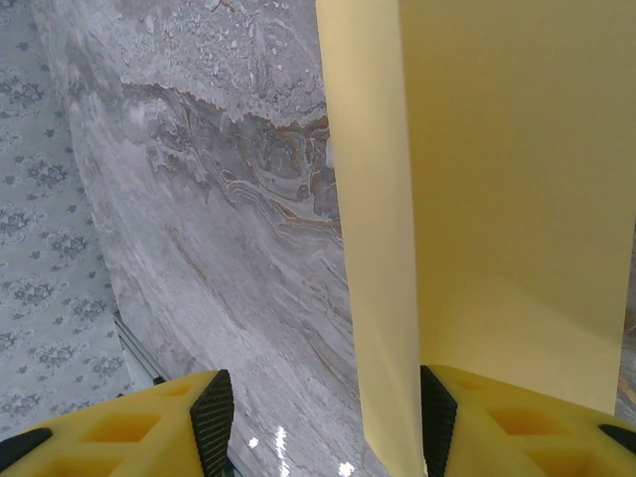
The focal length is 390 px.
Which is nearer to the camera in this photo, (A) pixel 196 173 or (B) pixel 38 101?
(A) pixel 196 173

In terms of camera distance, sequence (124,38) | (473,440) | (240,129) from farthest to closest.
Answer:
(124,38), (240,129), (473,440)

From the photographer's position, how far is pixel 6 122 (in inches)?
20.84

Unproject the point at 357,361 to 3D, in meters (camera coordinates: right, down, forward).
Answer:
(0.017, 0.056, 0.178)

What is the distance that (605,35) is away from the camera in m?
0.081

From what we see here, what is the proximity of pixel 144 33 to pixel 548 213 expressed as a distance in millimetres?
265

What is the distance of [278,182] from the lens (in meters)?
0.187

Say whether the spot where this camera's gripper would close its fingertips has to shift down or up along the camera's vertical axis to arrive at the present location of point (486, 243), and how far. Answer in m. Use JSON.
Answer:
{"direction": "up", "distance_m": 0.034}

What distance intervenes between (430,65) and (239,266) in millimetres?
171

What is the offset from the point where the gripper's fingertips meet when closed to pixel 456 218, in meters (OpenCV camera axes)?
(0.041, -0.042, 0.025)

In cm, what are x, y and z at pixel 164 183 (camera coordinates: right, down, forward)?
(-12.1, -4.3, 30.1)

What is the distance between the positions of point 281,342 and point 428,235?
0.135 metres

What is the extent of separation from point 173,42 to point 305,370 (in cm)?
20.5

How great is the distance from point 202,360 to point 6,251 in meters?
0.407

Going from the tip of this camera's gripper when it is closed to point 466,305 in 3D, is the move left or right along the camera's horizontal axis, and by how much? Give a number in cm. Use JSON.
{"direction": "right", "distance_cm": 4.6}

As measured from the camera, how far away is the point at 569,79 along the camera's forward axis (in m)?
0.087

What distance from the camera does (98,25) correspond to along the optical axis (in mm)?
313

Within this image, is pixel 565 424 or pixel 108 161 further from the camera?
pixel 108 161

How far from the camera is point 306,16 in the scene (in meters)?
0.143

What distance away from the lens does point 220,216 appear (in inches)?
9.66

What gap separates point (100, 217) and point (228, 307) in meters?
0.347

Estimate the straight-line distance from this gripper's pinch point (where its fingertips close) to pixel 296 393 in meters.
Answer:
0.155

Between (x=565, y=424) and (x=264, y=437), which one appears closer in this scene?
(x=565, y=424)

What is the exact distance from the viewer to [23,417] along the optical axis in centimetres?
61.5

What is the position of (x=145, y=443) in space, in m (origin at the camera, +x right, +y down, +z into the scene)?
(-0.027, 0.032, 0.061)

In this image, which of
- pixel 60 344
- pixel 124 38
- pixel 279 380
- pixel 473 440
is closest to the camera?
pixel 473 440

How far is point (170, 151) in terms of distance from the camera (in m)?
0.275
